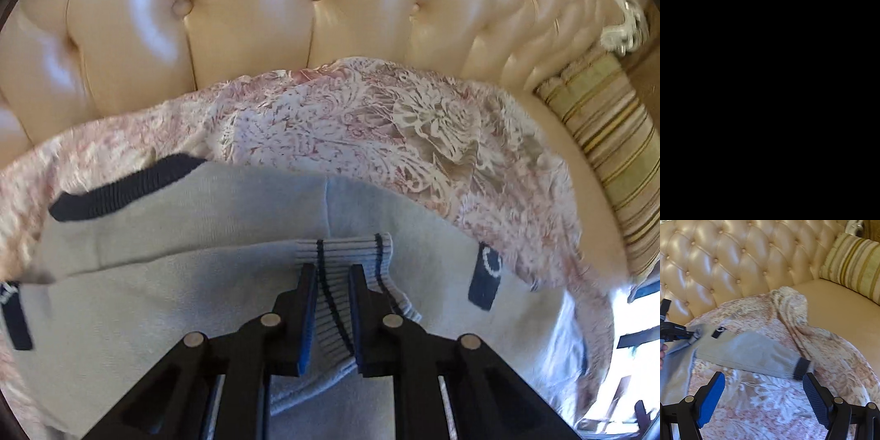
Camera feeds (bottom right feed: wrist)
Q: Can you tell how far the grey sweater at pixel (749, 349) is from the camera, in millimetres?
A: 292 millimetres
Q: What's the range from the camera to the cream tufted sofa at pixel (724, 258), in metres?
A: 0.498 metres
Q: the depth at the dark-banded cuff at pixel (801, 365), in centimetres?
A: 25.7 centimetres
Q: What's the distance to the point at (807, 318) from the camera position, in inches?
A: 14.8 inches
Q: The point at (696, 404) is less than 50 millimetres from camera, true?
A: no
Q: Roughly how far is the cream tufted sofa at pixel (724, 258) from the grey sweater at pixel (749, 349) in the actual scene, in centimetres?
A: 45.7 centimetres
